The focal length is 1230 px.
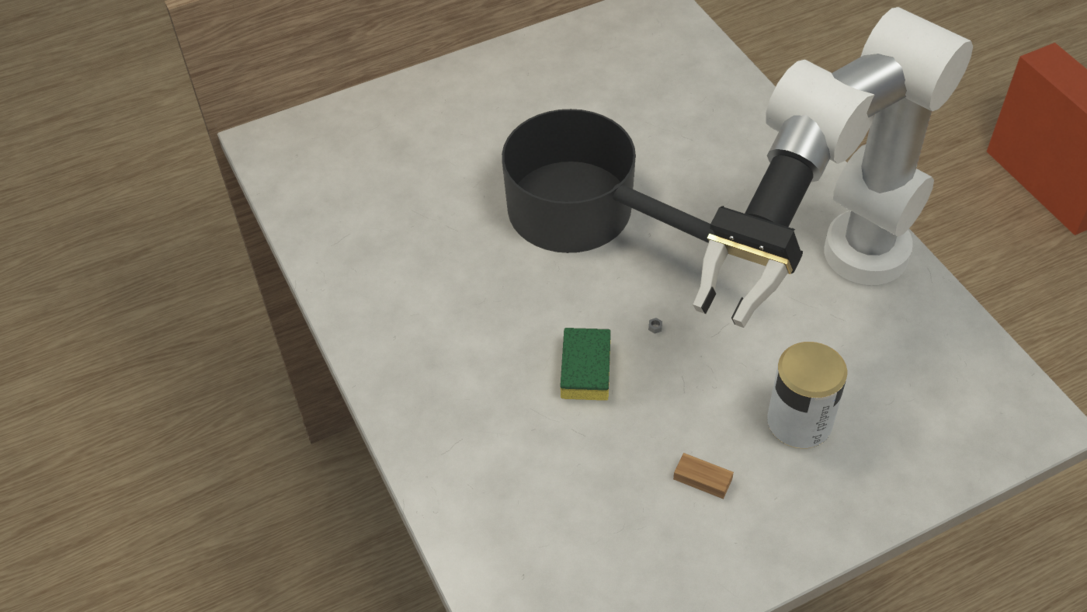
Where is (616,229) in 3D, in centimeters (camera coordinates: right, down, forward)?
(9.5, -9.9, 158.3)

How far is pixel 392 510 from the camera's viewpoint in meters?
2.276

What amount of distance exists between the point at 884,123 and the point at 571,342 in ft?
1.423

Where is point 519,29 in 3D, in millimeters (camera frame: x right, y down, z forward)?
(-37, -418, 1862)

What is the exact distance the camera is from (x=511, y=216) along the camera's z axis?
1.599m

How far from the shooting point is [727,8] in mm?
3163

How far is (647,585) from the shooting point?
4.227 feet

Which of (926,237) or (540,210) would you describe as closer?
(540,210)

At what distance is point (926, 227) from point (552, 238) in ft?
4.548

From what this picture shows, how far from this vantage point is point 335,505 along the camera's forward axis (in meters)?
2.287

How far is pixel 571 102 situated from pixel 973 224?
128.8 centimetres

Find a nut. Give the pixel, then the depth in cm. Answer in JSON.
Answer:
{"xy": [655, 322], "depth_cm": 150.1}

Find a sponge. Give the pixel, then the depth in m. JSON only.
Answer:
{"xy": [585, 363], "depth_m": 1.435}

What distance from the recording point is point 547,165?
1674 mm

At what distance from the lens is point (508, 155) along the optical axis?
5.212 ft

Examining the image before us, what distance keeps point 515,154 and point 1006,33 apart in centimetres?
194.4

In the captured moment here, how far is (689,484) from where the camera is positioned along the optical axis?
4.458ft

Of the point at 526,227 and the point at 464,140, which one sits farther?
the point at 464,140

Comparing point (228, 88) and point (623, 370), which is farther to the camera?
point (228, 88)
